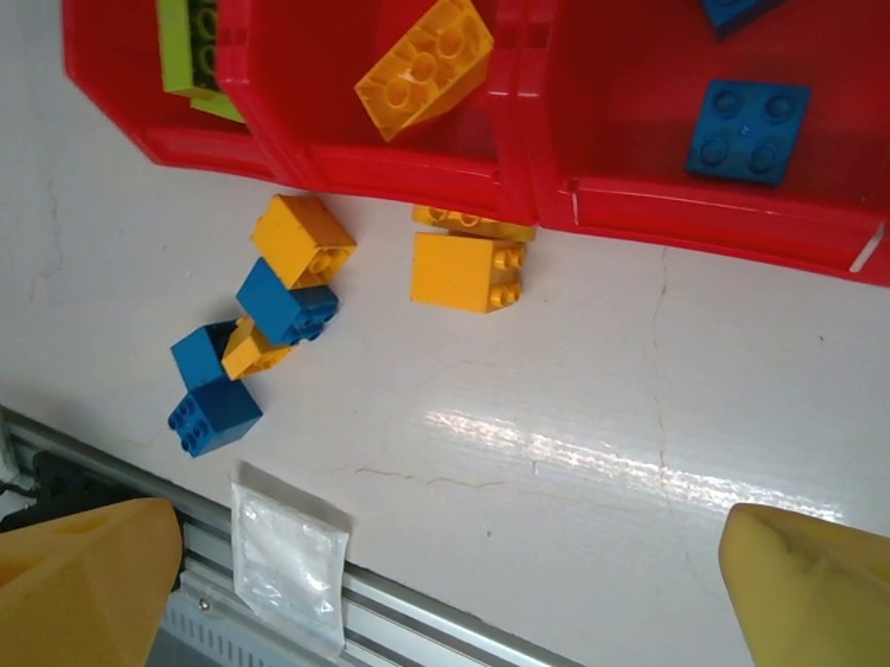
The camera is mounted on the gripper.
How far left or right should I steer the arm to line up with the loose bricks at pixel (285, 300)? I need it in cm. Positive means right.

-8.6

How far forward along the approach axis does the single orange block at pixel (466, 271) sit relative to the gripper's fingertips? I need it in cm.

15.3

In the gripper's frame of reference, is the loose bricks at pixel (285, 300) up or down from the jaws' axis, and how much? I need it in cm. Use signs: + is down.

4.2

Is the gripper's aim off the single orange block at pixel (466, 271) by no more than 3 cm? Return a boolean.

true

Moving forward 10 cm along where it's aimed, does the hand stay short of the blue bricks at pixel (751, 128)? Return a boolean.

true

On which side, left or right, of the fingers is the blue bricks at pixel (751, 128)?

right

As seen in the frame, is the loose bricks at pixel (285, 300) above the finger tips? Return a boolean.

true

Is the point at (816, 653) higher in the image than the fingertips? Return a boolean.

false

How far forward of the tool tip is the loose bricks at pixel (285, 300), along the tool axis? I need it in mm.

195

